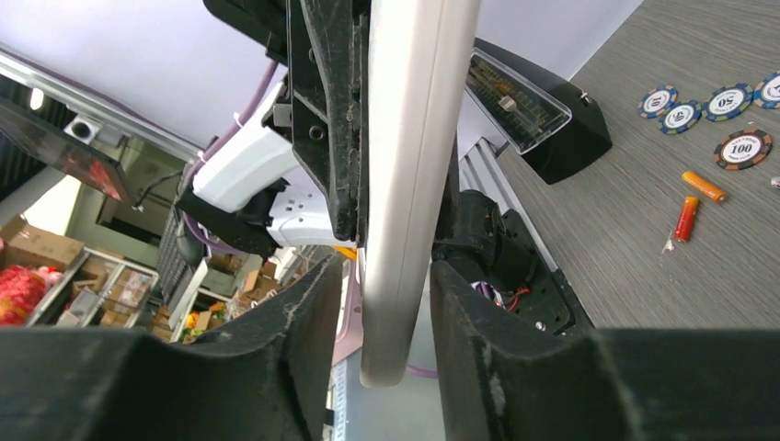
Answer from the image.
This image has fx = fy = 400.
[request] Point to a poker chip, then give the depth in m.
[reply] (x=744, y=147), 0.343 meters
